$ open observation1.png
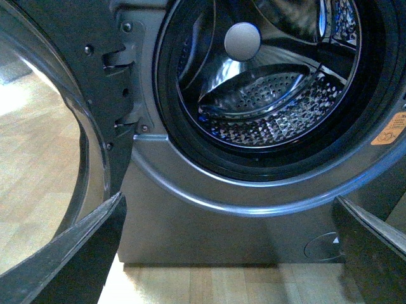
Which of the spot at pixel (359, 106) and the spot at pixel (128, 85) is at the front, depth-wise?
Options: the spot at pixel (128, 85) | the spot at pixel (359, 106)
the spot at pixel (128, 85)
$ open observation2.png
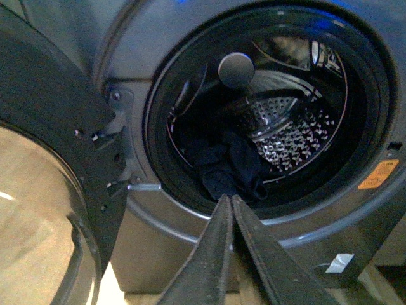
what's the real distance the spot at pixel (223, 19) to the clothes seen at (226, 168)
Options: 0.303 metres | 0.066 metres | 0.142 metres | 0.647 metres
0.303 metres
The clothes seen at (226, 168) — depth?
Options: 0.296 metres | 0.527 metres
0.527 metres
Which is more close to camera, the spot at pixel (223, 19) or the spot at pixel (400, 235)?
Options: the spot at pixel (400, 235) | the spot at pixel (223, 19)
the spot at pixel (223, 19)
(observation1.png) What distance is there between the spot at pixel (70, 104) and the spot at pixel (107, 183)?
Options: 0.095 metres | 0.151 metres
0.095 metres
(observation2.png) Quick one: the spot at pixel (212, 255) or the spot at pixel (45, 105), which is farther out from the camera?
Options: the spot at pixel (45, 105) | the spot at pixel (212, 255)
the spot at pixel (45, 105)
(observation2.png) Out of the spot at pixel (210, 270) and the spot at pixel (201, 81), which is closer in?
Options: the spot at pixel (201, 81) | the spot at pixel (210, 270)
the spot at pixel (210, 270)
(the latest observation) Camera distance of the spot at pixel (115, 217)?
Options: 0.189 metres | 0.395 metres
0.395 metres
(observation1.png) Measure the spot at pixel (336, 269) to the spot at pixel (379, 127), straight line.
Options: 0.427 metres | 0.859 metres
0.427 metres
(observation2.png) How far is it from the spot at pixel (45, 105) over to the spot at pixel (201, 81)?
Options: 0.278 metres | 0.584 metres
0.584 metres
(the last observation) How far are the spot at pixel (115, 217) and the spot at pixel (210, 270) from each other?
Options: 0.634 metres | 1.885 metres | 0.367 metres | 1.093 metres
0.367 metres
